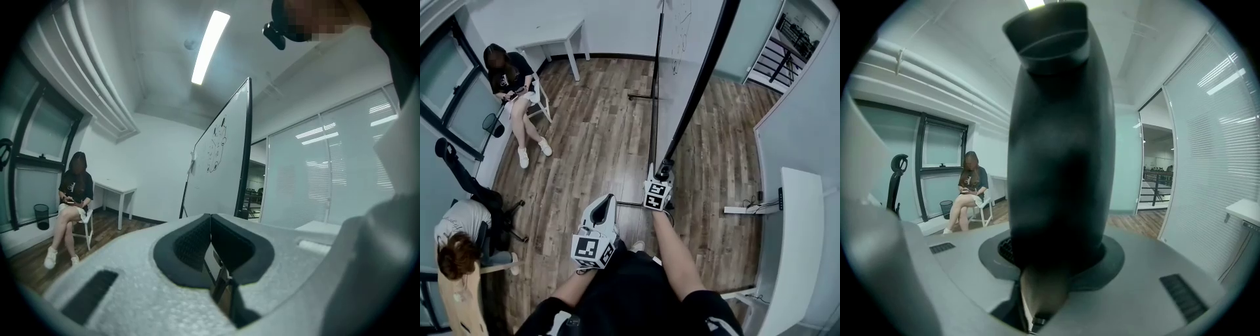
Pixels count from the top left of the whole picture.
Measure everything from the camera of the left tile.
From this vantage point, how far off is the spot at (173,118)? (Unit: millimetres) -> 2448 millimetres
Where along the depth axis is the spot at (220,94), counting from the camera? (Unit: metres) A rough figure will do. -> 2.37 metres
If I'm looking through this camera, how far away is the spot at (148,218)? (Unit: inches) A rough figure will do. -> 79 inches
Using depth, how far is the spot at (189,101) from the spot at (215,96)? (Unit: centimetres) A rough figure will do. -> 78 centimetres
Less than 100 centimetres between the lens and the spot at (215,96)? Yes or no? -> No
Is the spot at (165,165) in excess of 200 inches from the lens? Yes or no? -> No
